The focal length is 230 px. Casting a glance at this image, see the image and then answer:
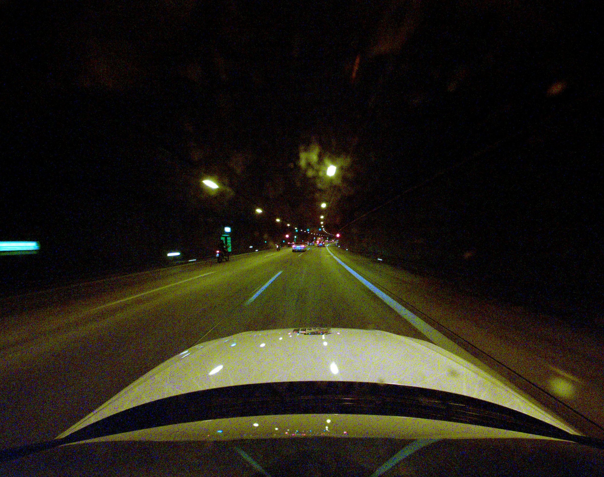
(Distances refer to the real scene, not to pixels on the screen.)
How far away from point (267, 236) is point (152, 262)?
1343 inches

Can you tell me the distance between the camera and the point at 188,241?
19.7m

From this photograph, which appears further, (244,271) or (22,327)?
(244,271)

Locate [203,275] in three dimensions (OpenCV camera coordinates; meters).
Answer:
(-4.53, 1.70, 10.93)

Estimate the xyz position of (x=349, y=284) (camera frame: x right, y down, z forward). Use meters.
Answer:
(1.65, 1.59, 8.07)

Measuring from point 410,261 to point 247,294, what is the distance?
1038cm

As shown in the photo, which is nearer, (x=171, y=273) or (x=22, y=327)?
(x=22, y=327)

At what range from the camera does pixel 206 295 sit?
22.0 feet

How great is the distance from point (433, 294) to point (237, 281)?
6.73 m

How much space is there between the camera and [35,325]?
181 inches

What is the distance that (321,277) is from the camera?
9589mm

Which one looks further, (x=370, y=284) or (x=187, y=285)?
(x=187, y=285)

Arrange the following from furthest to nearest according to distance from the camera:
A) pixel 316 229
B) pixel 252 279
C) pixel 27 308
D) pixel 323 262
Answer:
pixel 316 229 → pixel 323 262 → pixel 252 279 → pixel 27 308

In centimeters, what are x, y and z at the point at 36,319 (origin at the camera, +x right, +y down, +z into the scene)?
(-544, 164, 494)

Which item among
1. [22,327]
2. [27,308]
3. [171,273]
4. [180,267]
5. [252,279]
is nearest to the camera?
[22,327]

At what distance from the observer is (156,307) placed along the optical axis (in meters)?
5.67

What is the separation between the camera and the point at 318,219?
3974cm

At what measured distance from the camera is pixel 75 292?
771 cm

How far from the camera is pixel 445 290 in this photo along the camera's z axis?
6.82 m

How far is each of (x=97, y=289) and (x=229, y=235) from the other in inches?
823

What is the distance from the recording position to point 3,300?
6.76m

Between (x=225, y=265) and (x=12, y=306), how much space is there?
31.2 feet

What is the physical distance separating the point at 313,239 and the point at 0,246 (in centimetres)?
6432
